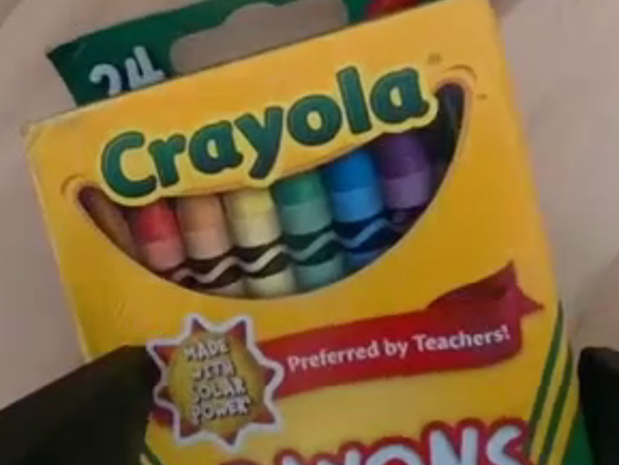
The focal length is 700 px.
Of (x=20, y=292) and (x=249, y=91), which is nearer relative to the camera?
(x=249, y=91)

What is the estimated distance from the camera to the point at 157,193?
0.101 meters

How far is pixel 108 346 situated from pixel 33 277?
0.116 feet

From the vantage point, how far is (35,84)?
128 mm

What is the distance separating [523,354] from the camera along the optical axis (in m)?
0.097

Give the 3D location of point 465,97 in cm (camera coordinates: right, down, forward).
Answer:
(2.1, -1.8, 9.5)

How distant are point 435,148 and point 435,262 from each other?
0.016 metres

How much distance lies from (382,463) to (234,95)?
2.23 inches

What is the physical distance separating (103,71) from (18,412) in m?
0.065

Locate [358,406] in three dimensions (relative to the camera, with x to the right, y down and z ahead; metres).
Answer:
(0.007, 0.025, 0.099)

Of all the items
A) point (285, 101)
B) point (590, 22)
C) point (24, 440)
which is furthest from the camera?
point (590, 22)

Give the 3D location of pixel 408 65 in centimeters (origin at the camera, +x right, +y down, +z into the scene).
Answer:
(1.3, -2.3, 9.5)

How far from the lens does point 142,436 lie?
0.102 metres

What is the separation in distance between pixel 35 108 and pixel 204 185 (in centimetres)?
4.9

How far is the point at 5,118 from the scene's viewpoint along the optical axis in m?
0.129

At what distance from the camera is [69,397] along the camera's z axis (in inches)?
3.39

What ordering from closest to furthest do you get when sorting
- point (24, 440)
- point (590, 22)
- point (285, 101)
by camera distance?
point (24, 440) < point (285, 101) < point (590, 22)

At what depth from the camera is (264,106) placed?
9.7 centimetres

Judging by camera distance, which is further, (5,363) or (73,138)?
(5,363)

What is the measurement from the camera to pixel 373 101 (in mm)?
96

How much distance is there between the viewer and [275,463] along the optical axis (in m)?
0.101

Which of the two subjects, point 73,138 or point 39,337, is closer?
point 73,138

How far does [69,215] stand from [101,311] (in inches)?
0.60
